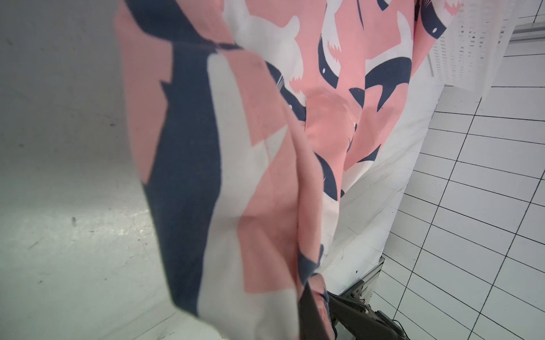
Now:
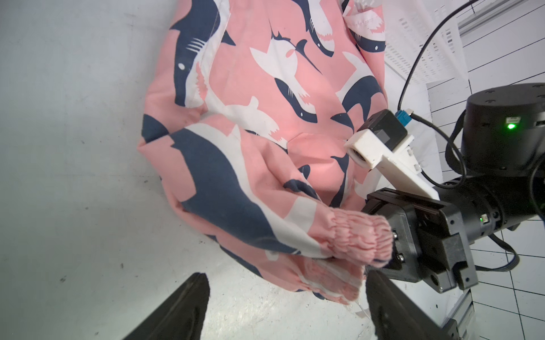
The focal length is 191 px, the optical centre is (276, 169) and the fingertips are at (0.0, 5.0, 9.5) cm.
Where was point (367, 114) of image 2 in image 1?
[383, 102]
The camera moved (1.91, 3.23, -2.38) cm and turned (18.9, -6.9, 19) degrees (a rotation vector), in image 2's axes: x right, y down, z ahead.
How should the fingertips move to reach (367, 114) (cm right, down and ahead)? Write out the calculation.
In image 1: (383, 102)
Lens distortion: small, but non-square pixels can throw off triangulation
Estimated depth ≈ 28.3 cm
Right of the camera ≈ 13.5 cm
Down from the camera ≈ -7.7 cm
Offset = (right, down, depth) - fingertips = (13.5, -7.7, 28.3) - (0.0, 5.0, 9.5) = (13.5, -12.7, 18.8) cm
Would the fingertips close on that exact spot? no
